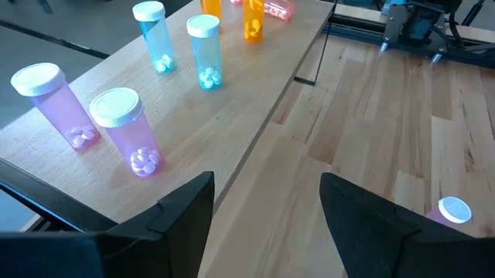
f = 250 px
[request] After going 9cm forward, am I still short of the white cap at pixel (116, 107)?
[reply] no
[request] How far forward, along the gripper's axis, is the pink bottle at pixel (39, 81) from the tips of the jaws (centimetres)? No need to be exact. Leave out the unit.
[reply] 6
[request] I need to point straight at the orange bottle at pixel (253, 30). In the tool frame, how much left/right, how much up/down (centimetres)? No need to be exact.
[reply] left: 1; up: 8
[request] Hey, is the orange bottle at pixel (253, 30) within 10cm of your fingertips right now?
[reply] no
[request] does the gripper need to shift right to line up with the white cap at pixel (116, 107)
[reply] no
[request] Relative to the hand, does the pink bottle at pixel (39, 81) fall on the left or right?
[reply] left
